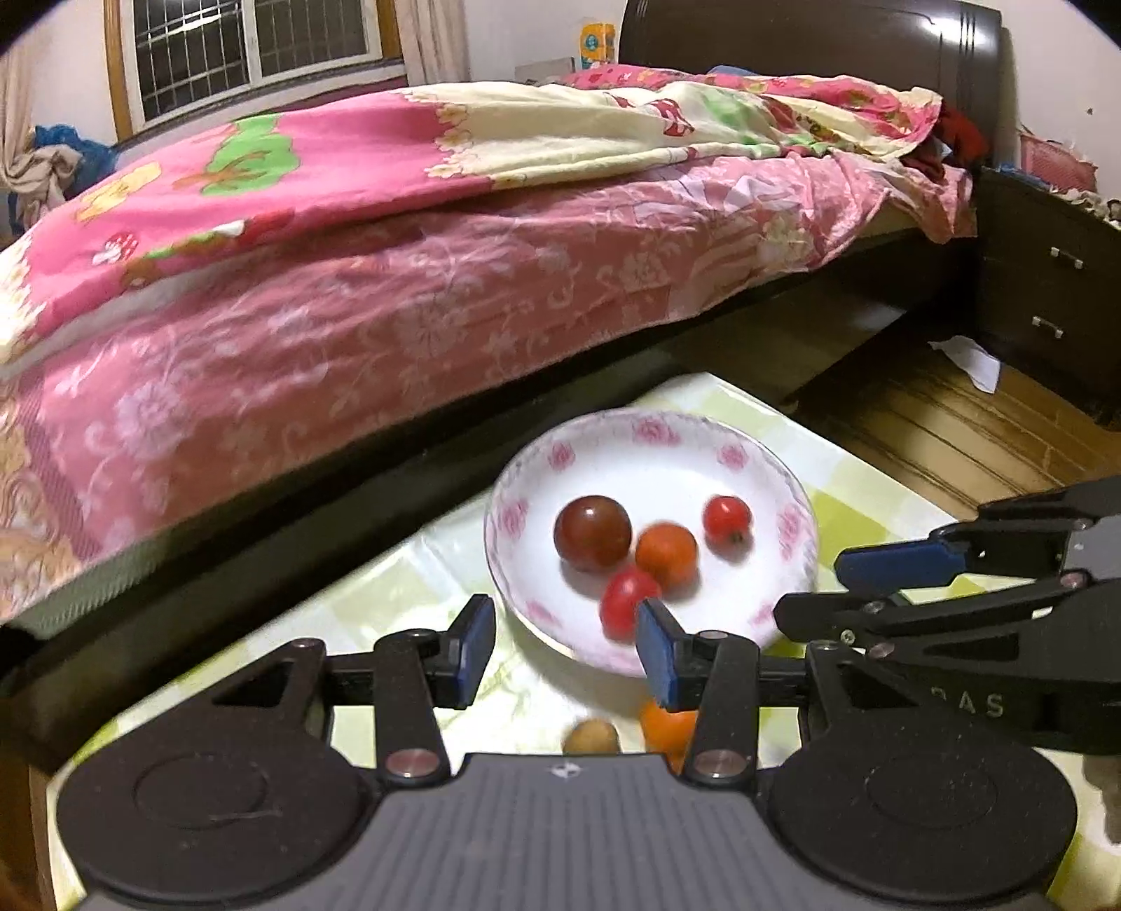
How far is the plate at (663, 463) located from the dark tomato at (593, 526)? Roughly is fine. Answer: about 4 in
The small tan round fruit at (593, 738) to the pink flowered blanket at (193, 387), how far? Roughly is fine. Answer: about 10 in
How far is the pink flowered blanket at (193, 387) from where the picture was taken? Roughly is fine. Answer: about 8 in
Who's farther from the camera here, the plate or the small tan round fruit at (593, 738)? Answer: the plate
